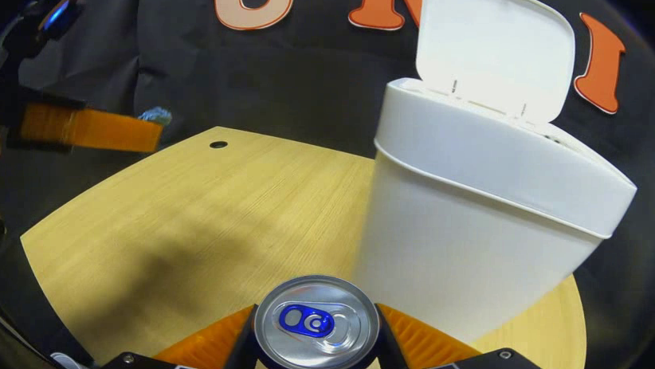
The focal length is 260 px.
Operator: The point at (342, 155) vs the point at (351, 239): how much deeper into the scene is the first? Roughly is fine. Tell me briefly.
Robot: by 27 cm
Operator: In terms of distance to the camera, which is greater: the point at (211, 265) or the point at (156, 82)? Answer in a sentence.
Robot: The more distant is the point at (156, 82).
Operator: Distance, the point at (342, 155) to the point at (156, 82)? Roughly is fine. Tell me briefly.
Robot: Estimated: 63 cm.
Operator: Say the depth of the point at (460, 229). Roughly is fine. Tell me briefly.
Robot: 14 cm, roughly.
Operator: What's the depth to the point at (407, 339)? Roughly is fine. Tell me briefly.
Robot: Close to 9 cm.
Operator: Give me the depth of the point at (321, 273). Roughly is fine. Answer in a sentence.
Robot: The camera is 34 cm from the point at (321, 273).
